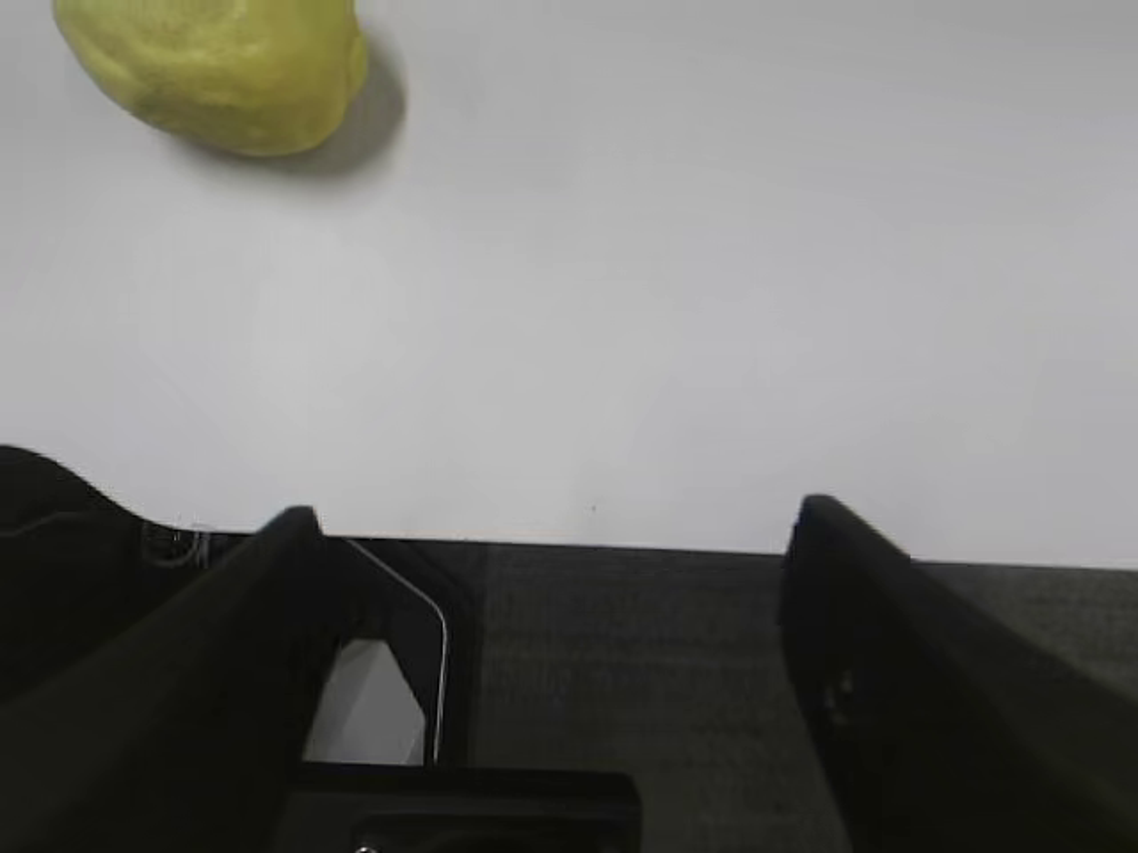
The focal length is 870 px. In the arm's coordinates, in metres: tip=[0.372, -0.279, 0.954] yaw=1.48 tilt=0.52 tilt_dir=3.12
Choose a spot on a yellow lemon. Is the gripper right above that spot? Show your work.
Yellow lemon: pixel (219, 68)
Going straight down, the gripper lands at: (575, 513)
Gap right in the image ~ -0.100 m
Gap up in the image ~ 0.131 m
Image right, in the arm's axes = (cos(yaw), sin(yaw)) = (cos(1.48), sin(1.48)) = (0.091, 0.996)
Image up, in the arm's axes = (-sin(yaw), cos(yaw)) = (-0.996, 0.091)
Move = gap right * image right + gap up * image up = -0.100 * (0.091, 0.996) + 0.131 * (-0.996, 0.091) = (-0.140, -0.088) m
New position = tip + move = (0.372, -0.279) + (-0.140, -0.088) = (0.232, -0.367) m
Distance to move = sqrt((-0.140)**2 + (-0.088)**2) = 0.165 m
Lined up (within 0.02 m)? 0.165 >= 0.02, so no
